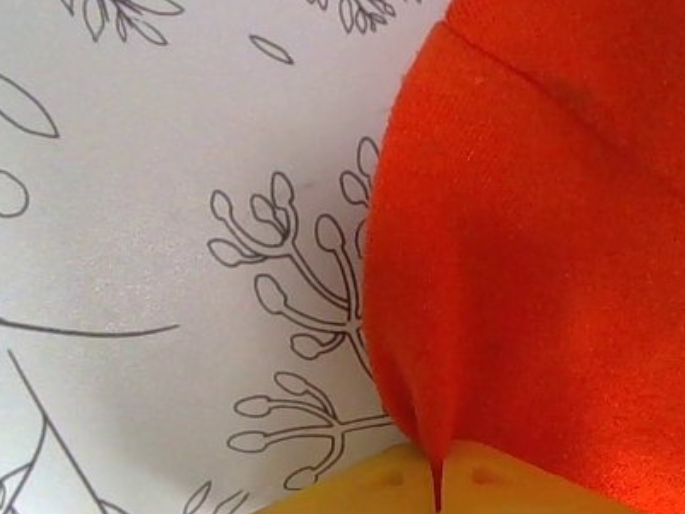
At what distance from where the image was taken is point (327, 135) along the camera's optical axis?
0.275ft

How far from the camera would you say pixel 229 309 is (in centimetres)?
9.1

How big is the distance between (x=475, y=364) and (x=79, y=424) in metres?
0.054

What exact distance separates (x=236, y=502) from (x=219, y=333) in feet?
0.084

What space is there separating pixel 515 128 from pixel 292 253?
3.2cm

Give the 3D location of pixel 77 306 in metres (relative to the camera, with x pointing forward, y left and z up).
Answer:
(0.092, 0.034, -0.006)

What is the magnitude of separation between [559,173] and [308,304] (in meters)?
0.037

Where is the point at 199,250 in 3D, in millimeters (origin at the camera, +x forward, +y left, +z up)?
(89, 18, 1)

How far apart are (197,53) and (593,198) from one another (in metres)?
0.052

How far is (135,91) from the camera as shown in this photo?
0.084 m

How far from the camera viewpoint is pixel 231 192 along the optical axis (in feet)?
0.283

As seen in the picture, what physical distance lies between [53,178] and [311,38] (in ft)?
0.120

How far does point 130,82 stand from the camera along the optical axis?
3.29 inches

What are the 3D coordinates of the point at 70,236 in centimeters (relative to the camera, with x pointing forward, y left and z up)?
(8.9, 3.4, 0.3)

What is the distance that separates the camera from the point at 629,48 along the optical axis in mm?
75

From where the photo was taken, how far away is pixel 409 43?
0.080 m

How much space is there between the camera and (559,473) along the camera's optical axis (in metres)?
0.090

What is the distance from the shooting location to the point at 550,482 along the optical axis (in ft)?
0.248
